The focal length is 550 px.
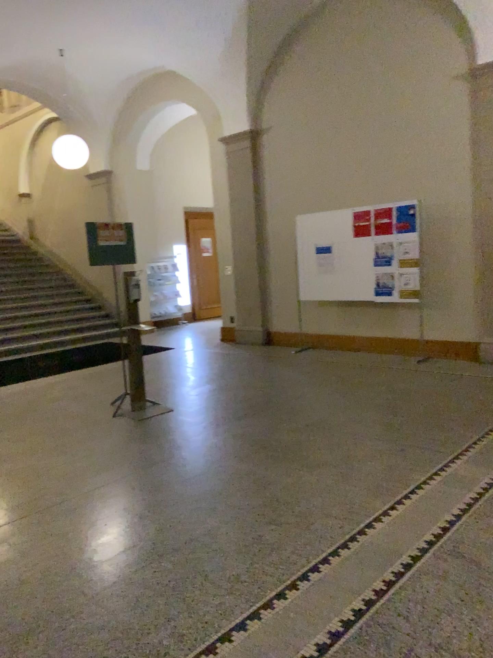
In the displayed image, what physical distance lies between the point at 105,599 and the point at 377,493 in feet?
5.16

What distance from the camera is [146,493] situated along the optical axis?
3.32m

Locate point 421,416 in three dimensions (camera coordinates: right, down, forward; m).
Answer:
(1.41, 0.76, 4.39)

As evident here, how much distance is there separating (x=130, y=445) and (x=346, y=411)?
1.83 meters

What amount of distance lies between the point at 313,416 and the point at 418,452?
115cm

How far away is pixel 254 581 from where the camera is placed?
7.73 ft

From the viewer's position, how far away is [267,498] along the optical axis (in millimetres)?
3154

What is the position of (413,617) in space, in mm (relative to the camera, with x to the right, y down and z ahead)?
(636, 1116, 2074)

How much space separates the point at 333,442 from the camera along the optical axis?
4.01m

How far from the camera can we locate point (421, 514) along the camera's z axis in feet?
9.15

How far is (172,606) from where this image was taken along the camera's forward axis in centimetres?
222

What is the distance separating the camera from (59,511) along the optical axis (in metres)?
3.16

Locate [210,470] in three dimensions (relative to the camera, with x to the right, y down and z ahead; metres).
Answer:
(-0.23, 0.98, 3.63)

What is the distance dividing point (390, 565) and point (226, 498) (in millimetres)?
1085

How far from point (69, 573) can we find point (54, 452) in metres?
1.79

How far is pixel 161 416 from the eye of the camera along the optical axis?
4.92m

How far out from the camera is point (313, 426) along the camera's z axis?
4.39 m
